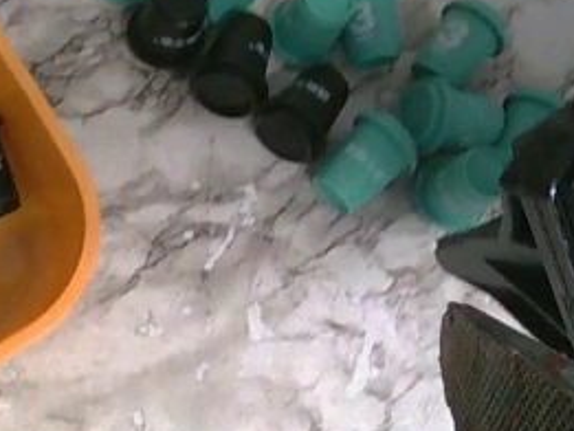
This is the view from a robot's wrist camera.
Q: camera to the surface at [568, 370] distance pls
A: 4.5 inches
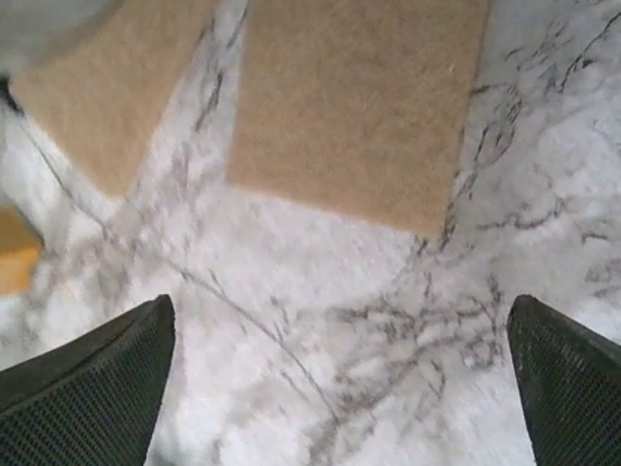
Q: camera to the surface at [258, 227] distance pls
A: 10.7 inches
